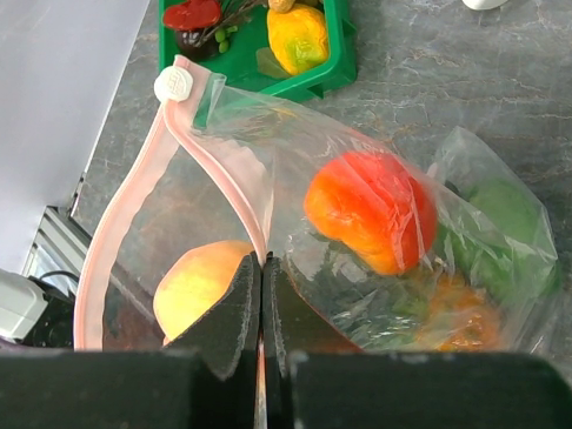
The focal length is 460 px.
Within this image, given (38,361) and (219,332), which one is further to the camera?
(219,332)

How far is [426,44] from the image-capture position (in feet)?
1.40

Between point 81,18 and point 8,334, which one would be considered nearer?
point 8,334

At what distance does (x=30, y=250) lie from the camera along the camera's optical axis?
0.82 metres

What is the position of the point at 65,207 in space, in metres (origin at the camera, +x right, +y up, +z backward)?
(-0.394, 0.013, -0.806)

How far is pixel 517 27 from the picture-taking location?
38.2 centimetres

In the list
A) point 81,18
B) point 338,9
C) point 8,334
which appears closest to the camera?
point 338,9

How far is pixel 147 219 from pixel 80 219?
0.57m

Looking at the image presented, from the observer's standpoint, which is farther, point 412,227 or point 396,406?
point 412,227

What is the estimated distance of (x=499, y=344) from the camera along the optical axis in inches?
13.19

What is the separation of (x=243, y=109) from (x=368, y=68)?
0.909 feet

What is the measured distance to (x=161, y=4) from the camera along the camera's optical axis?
1.879ft

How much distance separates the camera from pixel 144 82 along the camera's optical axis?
0.68m

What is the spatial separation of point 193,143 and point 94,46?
67.0cm

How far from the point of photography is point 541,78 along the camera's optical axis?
0.37 m

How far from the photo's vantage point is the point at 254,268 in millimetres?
132

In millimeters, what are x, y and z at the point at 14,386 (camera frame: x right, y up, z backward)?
(-20, -12, -32)

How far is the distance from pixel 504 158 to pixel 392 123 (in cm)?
10.5

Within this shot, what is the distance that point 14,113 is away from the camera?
2.294 feet

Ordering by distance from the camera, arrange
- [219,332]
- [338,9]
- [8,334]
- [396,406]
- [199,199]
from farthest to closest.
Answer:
[8,334] > [338,9] > [199,199] > [219,332] > [396,406]

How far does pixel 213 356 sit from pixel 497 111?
0.38 metres

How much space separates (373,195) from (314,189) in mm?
34

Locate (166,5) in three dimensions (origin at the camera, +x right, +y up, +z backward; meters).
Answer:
(-0.153, 0.268, -0.574)
